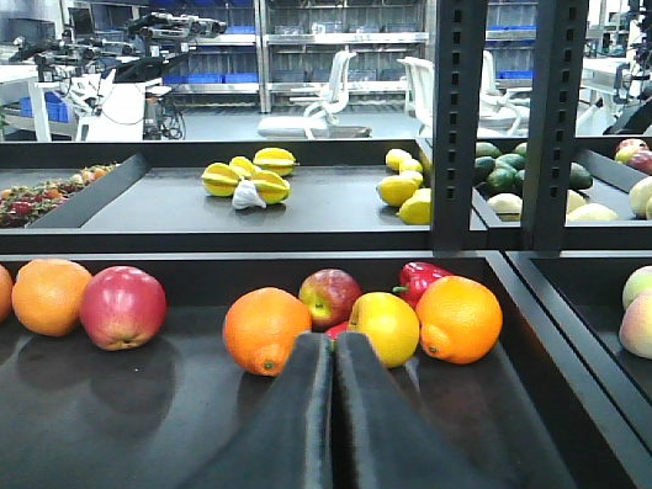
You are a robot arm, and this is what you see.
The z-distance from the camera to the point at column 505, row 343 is 28 inches.
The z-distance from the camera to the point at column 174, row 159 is 63 inches.
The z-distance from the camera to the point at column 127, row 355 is 28 inches.
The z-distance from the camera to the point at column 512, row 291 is 28 inches.
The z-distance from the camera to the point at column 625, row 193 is 51 inches.
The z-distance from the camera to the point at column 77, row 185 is 54 inches.
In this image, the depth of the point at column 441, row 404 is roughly 24 inches.
